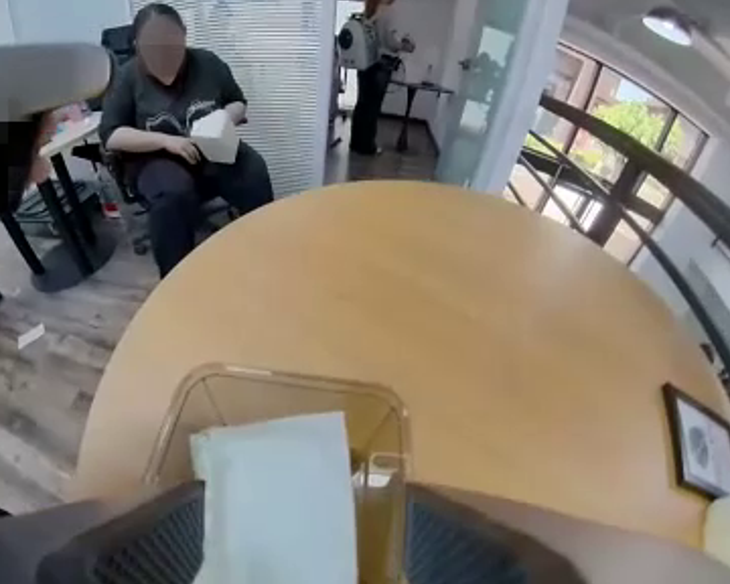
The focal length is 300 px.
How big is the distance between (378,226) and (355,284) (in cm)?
14.2

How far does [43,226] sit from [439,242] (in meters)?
2.323

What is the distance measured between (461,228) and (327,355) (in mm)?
335

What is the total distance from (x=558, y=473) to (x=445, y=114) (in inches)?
128.89

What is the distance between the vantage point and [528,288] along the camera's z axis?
1.348 feet

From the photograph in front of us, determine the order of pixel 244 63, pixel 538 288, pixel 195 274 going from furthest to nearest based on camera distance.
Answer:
pixel 244 63 → pixel 538 288 → pixel 195 274

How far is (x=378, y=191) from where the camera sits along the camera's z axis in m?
0.547

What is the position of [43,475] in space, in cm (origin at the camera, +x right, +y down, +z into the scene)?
(-98.1, 55.6, 51.9)

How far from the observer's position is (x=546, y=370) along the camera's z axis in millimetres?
310

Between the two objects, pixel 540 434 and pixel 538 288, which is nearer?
pixel 540 434

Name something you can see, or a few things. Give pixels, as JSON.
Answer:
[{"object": "packet", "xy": [272, 542]}]

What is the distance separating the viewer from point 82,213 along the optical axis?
4.064 feet

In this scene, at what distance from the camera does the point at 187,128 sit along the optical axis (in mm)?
935

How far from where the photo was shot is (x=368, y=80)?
85.13 inches

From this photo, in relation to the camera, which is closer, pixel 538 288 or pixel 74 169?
pixel 538 288

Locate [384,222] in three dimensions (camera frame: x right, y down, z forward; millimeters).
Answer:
(30, -105, 467)

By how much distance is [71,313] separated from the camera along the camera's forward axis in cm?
95.2

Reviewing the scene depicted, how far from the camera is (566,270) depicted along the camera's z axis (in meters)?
0.472
